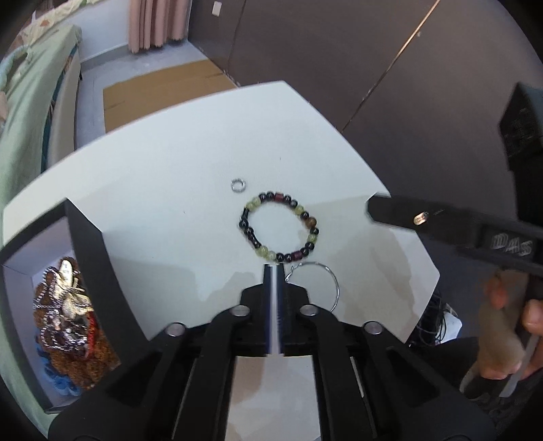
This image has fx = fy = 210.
### Estimate how far from the lens the point at (275, 386) is. Reply in plain English.
12.3 cm, roughly.

### Tell me the distance from the viewpoint to the point at (417, 112). Reply in plain English.
Maybe 39.2 cm.

### Please tell me the depth of the point at (229, 340) as seen from the camera. Reply in plain English.
The point at (229, 340) sits about 6.1 cm away.

### Camera distance of the point at (332, 45)? Reply in plain English.
Around 46.5 cm.

### Depth to the point at (267, 79), please. Reply in plain English.
75.7 cm or so.

### Which of the two, the point at (248, 331) or the point at (446, 160), is further from the camera? Reply in plain English.
It's the point at (446, 160).

